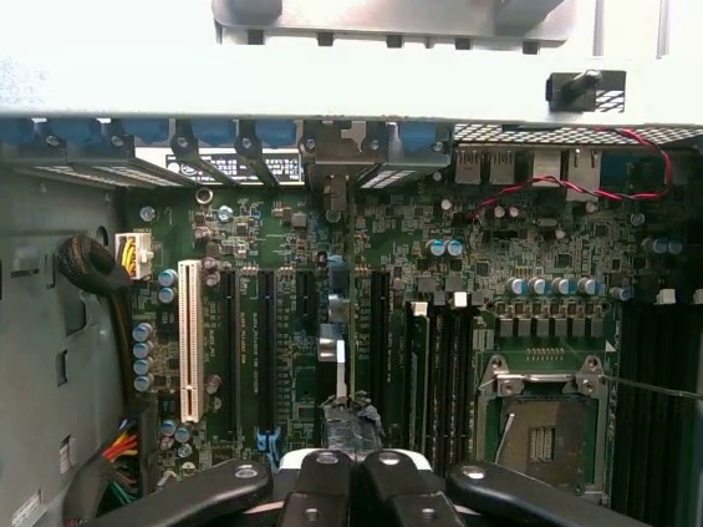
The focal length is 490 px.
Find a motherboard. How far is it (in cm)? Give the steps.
Location: (459, 319)
Edges: (133, 338), (619, 335)
Apparent size = √((619 - 133)² + (338 - 335)²) = 486 px
Real size ≈ 27.2 cm
Distance = focal length × real size / apparent size = 490 × 27.2 / 486 = 27.4 cm
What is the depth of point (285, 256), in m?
0.269
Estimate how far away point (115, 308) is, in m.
0.257
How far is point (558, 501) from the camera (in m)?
0.090
